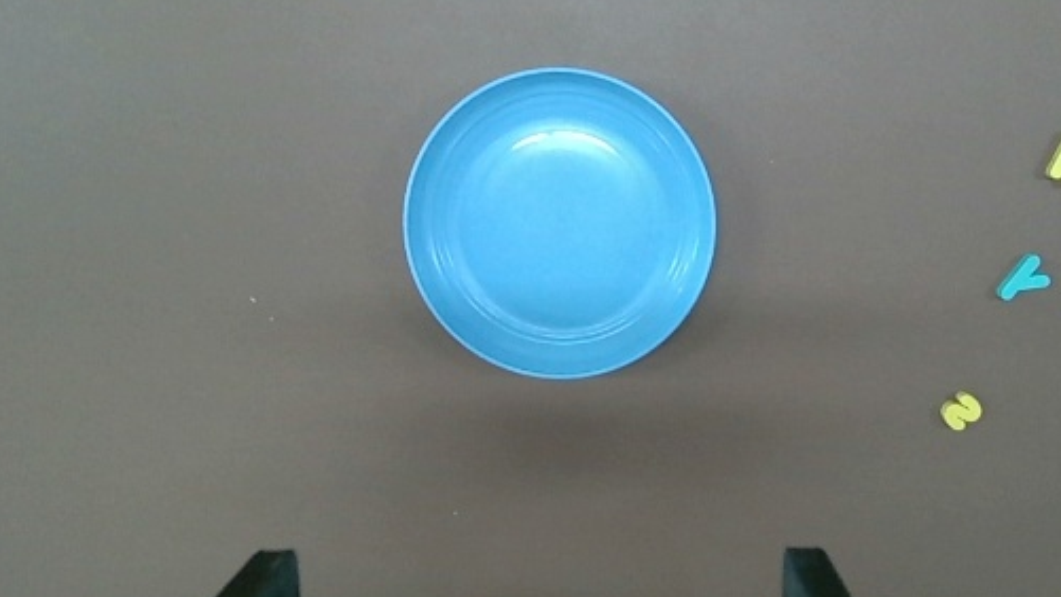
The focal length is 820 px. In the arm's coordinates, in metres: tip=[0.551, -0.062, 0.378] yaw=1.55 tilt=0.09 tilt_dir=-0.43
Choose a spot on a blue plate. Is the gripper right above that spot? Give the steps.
Blue plate: pixel (558, 195)
Going straight down, the gripper lands at: (600, 252)
Offset right in the picture ≈ -0.027 m
Offset up in the picture ≈ 0.037 m
Picture right, in the arm's axes = (cos(yaw), sin(yaw)) = (cos(1.55), sin(1.55)) = (0.021, 1.000)
Picture up, in the arm's axes = (-sin(yaw), cos(yaw)) = (-1.000, 0.021)
Move = offset right × picture right + offset up × picture up = -0.027 × (0.021, 1.000) + 0.037 × (-1.000, 0.021) = (-0.038, -0.026) m
Target = tip + move = (0.551, -0.062) + (-0.038, -0.026) = (0.513, -0.088) m
Distance to move = √((-0.038)² + (-0.026)²) = 0.046 m
Lined up (within 0.02 m)? 0.046 ≥ 0.02, so no
